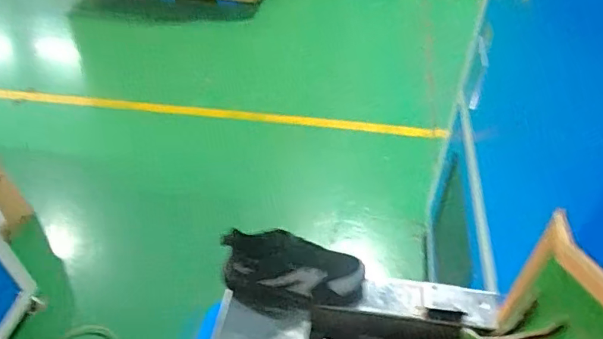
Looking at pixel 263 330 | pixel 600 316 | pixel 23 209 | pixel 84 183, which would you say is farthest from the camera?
pixel 84 183

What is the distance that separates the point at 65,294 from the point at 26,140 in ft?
2.364

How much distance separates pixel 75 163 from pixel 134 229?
408 mm

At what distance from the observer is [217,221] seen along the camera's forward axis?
6.781 ft

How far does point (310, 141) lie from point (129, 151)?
0.823 metres

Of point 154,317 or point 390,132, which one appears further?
point 390,132

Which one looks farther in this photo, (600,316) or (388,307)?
(388,307)

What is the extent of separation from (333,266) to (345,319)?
10.3 centimetres

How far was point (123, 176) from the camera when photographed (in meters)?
2.074

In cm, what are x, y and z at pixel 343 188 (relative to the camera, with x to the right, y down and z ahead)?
(17.8, 8.0, 200.0)

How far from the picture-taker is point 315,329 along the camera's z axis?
0.858 metres

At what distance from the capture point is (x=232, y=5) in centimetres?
269.1

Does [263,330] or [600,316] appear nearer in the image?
[600,316]

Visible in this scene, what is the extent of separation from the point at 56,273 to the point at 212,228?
62.1 centimetres

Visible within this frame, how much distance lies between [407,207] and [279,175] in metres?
0.592

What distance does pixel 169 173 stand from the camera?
212.0 cm

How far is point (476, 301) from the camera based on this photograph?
2.746 feet

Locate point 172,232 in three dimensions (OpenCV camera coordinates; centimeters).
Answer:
(-55.1, 26.9, 201.1)

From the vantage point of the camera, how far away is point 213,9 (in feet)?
8.929

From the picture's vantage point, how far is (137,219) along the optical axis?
1.996 m

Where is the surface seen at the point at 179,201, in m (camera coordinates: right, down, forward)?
(-0.538, 0.143, 2.066)

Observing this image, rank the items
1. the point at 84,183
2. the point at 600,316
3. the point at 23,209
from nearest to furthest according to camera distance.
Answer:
1. the point at 600,316
2. the point at 23,209
3. the point at 84,183

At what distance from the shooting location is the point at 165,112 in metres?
2.212
